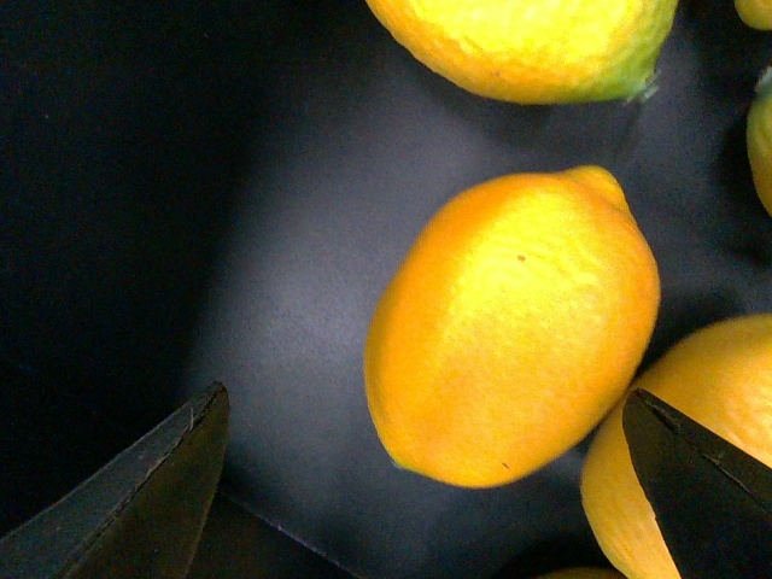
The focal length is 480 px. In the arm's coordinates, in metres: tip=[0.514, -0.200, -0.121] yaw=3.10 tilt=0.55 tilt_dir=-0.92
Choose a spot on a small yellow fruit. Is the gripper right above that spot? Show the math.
Small yellow fruit: at (513, 319)
Going straight down, the gripper lands at: (430, 396)
Error right in the picture ≈ 0.016 m
Error up in the picture ≈ 0.018 m
Picture right, in the arm's axes = (cos(yaw), sin(yaw)) = (cos(3.10), sin(3.10)) = (-0.999, 0.042)
Picture up, in the arm's axes = (-sin(yaw), cos(yaw)) = (-0.042, -0.999)
Move = error right × picture right + error up × picture up = 0.016 × (-0.999, 0.042) + 0.018 × (-0.042, -0.999) = (-0.017, -0.017) m
New position = tip + move = (0.514, -0.200) + (-0.017, -0.017) = (0.497, -0.217) m
Distance to move = √((-0.017)² + (-0.017)²) = 0.024 m
Lined up (within 0.02 m)? 0.024 ≥ 0.02, so no
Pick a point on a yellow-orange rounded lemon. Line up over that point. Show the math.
Yellow-orange rounded lemon: at (714, 376)
Going straight down, the gripper lands at: (430, 396)
Error right in the picture ≈ 0.058 m
Error up in the picture ≈ 0.004 m
Picture right, in the arm's axes = (cos(yaw), sin(yaw)) = (cos(3.10), sin(3.10)) = (-0.999, 0.042)
Picture up, in the arm's axes = (-sin(yaw), cos(yaw)) = (-0.042, -0.999)
Move = error right × picture right + error up × picture up = 0.058 × (-0.999, 0.042) + 0.004 × (-0.042, -0.999) = (-0.058, -0.002) m
New position = tip + move = (0.514, -0.200) + (-0.058, -0.002) = (0.456, -0.202) m
Distance to move = √((-0.058)² + (-0.002)²) = 0.058 m
Lined up to begin with (within 0.02 m)? 0.058 ≥ 0.02, so no
